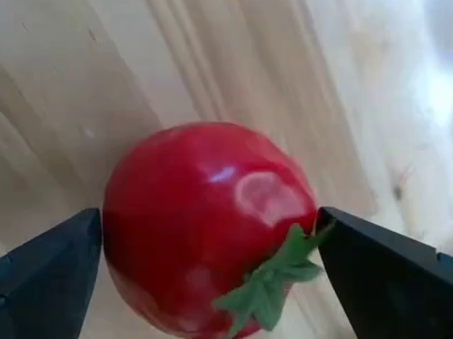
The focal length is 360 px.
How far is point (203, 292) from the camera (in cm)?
9.3
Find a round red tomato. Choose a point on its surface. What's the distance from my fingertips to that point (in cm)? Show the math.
Where the fingertips would meet: pixel (215, 223), depth ≈ 10.9 cm
Round red tomato: pixel (201, 228), depth ≈ 9.1 cm
Ahead = object depth - fingertip depth = 9.1 - 10.9 = -1.8 cm
Right of the fingertips ≈ -0.5 cm
Down from the fingertips ≈ -0.2 cm
Total distance = √(ahead² + right² + down²) = √((-1.8)² + (-0.5)² + (-0.2)²) = 1.9 cm
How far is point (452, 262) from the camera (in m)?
0.070
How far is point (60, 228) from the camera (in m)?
0.087
